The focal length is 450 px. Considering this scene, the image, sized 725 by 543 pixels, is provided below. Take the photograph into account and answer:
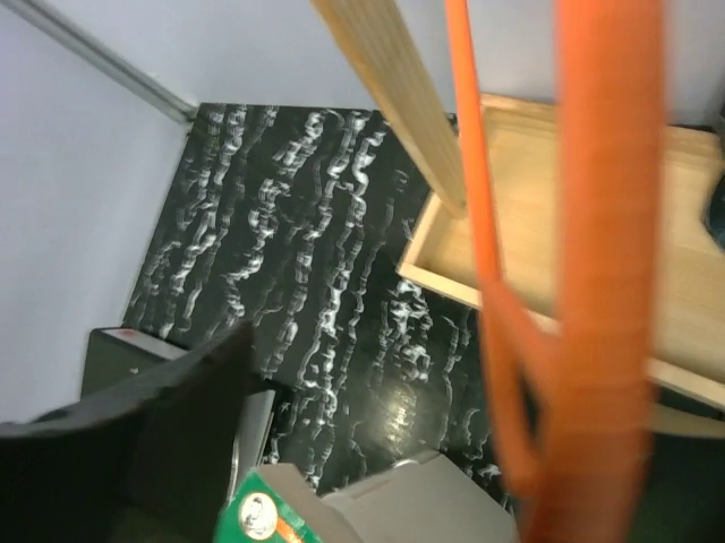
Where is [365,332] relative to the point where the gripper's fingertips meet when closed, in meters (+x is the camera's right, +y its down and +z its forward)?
(0.000, 0.052, 0.423)

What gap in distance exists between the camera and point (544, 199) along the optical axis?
1.678 feet

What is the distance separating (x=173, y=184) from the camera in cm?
79.0

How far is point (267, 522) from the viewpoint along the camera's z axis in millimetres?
230

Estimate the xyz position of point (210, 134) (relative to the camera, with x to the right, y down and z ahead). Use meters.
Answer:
(-0.278, -0.253, 0.782)

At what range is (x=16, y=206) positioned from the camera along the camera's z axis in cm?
64.6

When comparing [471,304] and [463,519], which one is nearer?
[463,519]

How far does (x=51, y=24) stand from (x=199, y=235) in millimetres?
354

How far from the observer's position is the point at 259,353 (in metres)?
0.630

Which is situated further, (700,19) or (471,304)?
(471,304)

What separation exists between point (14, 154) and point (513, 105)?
687 millimetres

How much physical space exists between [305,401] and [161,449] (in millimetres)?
516

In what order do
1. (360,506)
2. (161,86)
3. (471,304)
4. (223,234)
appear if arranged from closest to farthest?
(360,506) < (471,304) < (223,234) < (161,86)

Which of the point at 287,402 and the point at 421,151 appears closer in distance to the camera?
the point at 421,151

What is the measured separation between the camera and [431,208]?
0.516 m

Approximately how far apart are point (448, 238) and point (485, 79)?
0.609 ft

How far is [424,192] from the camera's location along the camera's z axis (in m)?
0.583

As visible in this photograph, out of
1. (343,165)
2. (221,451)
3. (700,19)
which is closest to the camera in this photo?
(221,451)

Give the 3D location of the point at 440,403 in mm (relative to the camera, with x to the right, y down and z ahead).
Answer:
(85, 147, 513)

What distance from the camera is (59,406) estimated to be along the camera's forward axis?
75.2 centimetres

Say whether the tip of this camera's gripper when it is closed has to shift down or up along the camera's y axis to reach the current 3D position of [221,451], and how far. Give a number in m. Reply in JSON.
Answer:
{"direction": "down", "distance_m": 0.029}

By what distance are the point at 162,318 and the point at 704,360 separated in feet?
2.380

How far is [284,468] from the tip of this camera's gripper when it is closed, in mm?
145

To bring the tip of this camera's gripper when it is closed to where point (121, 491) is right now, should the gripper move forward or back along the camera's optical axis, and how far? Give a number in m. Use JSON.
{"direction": "back", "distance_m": 0.076}

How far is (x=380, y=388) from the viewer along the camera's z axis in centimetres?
54.7

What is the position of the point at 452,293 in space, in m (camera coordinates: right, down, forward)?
(0.093, 0.019, 0.484)

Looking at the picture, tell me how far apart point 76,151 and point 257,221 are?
31.4 cm
